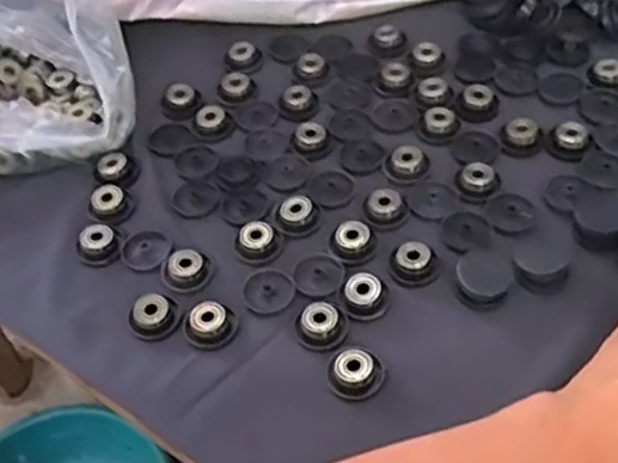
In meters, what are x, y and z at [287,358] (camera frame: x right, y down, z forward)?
(-0.013, 0.078, 0.477)

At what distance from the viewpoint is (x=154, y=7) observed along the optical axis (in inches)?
25.42

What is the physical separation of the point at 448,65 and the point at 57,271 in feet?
1.113

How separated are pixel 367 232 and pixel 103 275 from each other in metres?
0.178

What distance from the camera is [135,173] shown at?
0.587 meters

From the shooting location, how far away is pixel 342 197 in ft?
1.815

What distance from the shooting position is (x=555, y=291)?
492mm

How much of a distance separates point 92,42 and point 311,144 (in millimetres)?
170

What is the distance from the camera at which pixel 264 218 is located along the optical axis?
0.546 meters

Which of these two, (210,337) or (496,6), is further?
(496,6)

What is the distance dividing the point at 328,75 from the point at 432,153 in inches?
4.83

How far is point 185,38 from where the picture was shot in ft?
2.202

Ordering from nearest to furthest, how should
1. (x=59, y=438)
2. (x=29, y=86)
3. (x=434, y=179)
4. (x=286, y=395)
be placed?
1. (x=286, y=395)
2. (x=434, y=179)
3. (x=29, y=86)
4. (x=59, y=438)

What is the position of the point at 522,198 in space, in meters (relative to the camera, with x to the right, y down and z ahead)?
(0.145, -0.022, 0.539)

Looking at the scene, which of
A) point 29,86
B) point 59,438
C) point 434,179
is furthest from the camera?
point 59,438

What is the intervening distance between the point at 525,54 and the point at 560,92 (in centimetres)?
5.2

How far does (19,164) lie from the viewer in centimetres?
57.5

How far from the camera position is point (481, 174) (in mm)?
545

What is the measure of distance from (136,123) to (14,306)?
0.172m

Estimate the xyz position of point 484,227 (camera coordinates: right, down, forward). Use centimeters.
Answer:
(11.6, -0.3, 52.3)

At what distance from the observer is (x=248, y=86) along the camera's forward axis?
0.638 metres

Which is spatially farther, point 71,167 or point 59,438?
point 59,438
